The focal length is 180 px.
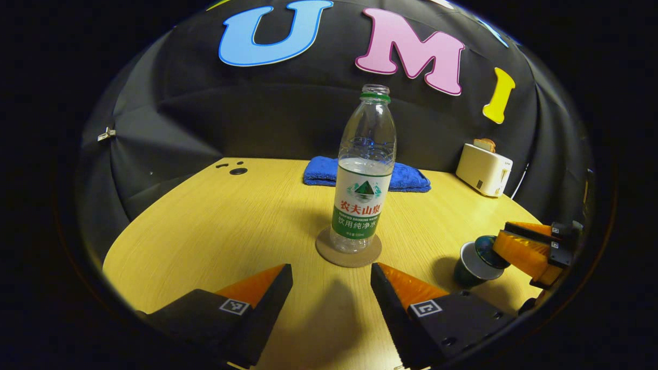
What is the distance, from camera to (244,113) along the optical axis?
17.36 inches

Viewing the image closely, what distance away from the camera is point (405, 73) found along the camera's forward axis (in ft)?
1.181

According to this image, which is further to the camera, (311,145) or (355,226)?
(311,145)

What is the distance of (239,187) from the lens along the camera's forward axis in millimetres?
379

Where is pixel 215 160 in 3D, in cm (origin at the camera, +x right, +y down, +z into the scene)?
(-42.2, -10.3, 54.7)

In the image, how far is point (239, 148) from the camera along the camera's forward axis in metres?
0.524

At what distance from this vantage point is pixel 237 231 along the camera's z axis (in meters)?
0.244

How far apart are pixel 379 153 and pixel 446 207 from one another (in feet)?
1.040

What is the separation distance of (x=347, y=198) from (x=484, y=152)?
57.7cm

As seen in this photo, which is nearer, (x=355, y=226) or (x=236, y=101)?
(x=355, y=226)

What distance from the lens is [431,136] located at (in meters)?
0.496

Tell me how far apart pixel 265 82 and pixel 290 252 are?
47.0 centimetres

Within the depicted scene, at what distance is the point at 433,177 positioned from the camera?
533 millimetres

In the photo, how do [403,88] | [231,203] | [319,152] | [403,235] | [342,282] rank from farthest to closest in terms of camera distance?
1. [319,152]
2. [403,88]
3. [231,203]
4. [403,235]
5. [342,282]

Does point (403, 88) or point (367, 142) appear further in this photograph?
point (403, 88)

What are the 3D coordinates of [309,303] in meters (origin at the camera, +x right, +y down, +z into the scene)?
(-0.023, 0.143, 0.145)

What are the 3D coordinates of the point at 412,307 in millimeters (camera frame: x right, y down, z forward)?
(44, 76, 63)

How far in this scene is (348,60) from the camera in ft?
1.131

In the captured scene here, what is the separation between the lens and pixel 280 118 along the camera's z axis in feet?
1.514

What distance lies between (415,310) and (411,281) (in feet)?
0.157

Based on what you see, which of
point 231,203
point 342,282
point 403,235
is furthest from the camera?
point 231,203

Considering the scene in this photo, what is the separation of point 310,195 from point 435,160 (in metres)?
0.496

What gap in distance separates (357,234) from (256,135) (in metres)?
0.463
